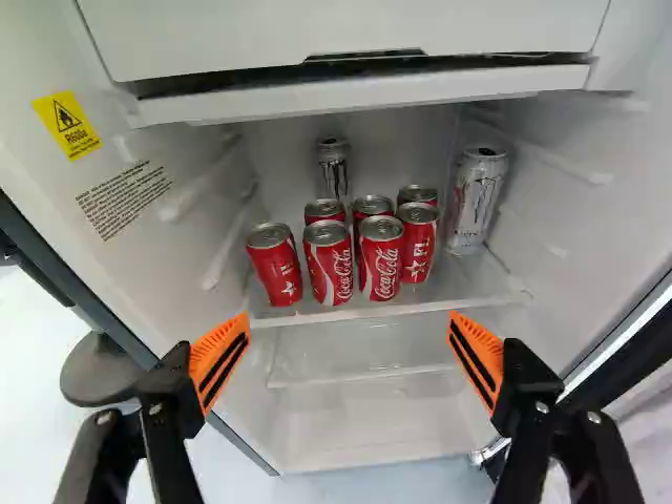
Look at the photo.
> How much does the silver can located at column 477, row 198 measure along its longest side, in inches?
About 6.1 inches
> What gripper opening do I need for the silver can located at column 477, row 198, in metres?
About 0.055 metres
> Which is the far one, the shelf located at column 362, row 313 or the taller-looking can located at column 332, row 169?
The taller-looking can
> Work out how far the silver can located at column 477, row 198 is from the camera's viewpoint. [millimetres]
About 336 millimetres
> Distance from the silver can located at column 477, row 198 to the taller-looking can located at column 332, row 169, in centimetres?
About 22.0 centimetres
